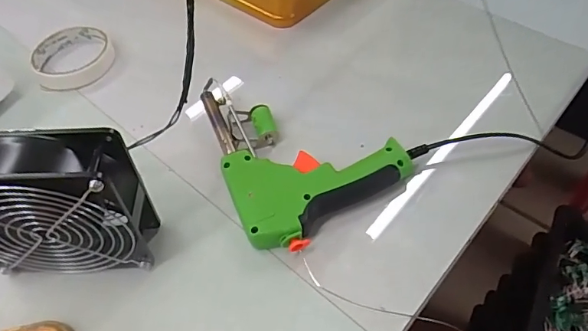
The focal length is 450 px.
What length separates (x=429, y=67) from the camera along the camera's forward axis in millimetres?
473

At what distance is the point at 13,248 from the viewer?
0.30m

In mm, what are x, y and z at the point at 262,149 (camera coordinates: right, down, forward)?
(-29, -15, 416)

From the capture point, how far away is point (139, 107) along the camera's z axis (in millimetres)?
463

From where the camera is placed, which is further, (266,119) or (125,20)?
(125,20)

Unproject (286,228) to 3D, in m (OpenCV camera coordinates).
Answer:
(-0.006, 0.049, 0.347)

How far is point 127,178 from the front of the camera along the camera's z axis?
1.031 feet

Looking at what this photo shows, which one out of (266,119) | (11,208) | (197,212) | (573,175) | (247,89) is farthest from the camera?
(573,175)

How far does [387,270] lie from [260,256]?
98 mm

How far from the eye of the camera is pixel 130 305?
1.092ft

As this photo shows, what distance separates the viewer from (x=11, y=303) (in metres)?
0.34

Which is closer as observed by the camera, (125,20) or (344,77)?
(344,77)

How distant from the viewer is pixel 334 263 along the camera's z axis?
1.141 ft

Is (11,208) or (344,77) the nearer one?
(11,208)

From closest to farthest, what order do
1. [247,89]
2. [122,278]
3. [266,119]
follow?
[122,278]
[266,119]
[247,89]

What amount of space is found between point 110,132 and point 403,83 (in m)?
0.30

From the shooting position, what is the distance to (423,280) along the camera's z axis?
33.8 cm

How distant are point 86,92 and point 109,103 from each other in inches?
1.33

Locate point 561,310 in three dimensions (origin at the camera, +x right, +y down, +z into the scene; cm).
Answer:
(37.9, 20.5, 64.0)

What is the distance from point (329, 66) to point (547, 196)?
1.07 meters

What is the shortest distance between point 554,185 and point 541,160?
0.09 m

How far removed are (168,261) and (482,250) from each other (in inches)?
39.28

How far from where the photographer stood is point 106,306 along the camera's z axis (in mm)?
333
